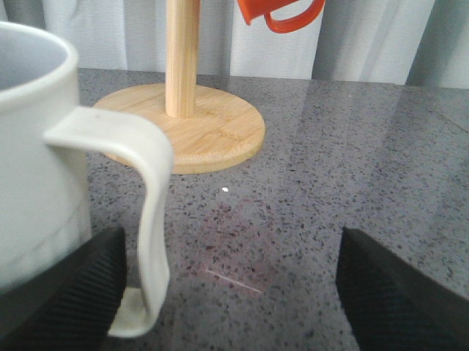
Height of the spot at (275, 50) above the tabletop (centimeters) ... 3.0
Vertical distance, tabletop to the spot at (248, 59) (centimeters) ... 1.8
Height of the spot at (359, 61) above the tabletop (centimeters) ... 2.2
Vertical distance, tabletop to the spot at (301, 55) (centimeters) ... 2.6
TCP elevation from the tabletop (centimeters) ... 4.0
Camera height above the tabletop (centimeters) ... 12.9
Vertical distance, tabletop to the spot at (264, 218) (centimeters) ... 0.0
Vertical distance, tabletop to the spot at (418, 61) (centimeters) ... 2.1
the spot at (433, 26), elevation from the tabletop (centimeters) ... 6.3
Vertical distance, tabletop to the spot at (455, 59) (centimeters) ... 3.0
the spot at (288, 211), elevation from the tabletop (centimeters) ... 0.0
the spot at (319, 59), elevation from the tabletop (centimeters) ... 1.8
